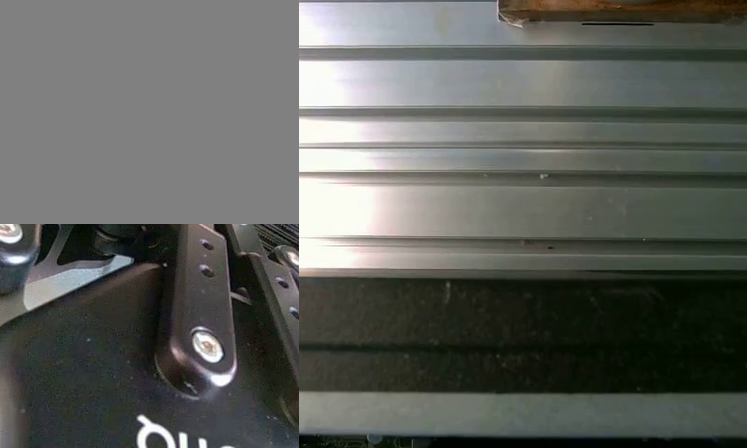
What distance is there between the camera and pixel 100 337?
0.208ft

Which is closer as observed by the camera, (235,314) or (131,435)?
(131,435)

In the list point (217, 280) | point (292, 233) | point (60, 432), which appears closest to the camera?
point (60, 432)

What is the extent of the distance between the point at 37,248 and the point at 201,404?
41mm

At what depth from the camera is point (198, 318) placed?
68 millimetres

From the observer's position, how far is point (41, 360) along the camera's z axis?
5.6cm

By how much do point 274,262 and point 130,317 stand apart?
0.049 metres

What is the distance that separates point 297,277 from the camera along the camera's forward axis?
0.104 m

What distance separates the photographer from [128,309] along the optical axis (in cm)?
7.1

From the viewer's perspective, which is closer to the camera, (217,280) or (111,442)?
(111,442)

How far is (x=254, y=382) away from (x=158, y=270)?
0.102 ft

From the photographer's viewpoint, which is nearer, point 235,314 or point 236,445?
point 236,445

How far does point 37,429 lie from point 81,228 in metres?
0.067

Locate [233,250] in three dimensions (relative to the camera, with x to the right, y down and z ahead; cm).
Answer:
(2.3, -2.3, 10.1)

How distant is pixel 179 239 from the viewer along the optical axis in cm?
8.6

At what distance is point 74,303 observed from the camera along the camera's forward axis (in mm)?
67

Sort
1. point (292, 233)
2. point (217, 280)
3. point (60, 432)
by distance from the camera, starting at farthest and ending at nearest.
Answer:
point (292, 233), point (217, 280), point (60, 432)

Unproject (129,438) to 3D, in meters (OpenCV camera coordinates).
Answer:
(-0.003, 0.014, 0.053)

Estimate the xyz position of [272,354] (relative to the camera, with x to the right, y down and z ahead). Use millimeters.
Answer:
(24, 4, 77)

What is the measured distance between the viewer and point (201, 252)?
0.279 feet

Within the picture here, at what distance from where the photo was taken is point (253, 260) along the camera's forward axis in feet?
0.313

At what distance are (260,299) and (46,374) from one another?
52mm

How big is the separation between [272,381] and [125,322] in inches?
1.18
